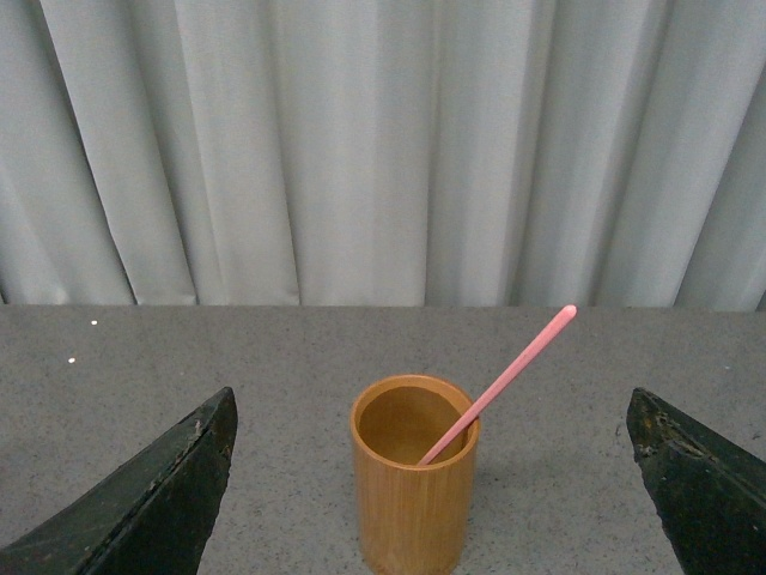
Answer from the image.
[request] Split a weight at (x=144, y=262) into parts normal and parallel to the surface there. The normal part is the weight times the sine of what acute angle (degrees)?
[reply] 6
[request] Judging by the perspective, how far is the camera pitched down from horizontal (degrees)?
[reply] 31
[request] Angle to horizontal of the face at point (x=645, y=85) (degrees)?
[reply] 88
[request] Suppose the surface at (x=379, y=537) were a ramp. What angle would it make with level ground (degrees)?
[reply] 89
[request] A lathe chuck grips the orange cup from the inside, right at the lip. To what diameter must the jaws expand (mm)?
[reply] 71
